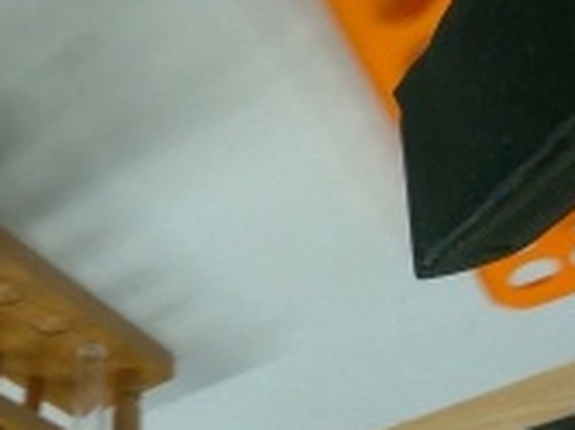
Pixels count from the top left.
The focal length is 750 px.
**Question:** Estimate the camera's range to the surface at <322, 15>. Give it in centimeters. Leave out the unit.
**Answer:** 26.2

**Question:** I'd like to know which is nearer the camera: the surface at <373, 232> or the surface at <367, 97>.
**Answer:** surface at <367, 97>

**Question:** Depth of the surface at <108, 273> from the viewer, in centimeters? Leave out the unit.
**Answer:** 33.6

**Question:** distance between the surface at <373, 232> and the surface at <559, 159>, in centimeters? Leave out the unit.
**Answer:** 26.8

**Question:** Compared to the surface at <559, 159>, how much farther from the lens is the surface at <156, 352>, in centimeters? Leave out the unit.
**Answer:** 29.9

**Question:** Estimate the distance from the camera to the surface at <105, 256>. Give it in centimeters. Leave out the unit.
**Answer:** 32.9

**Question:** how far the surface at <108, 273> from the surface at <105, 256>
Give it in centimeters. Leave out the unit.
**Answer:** 1.1

